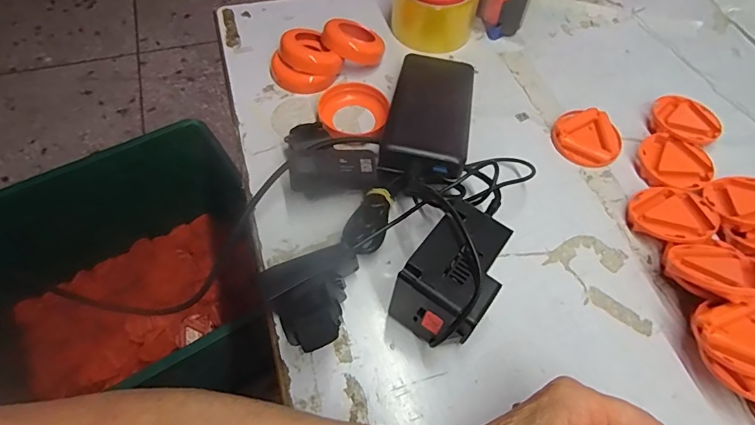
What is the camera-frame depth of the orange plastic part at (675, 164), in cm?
41.9
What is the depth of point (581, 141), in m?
0.427
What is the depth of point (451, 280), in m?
0.280
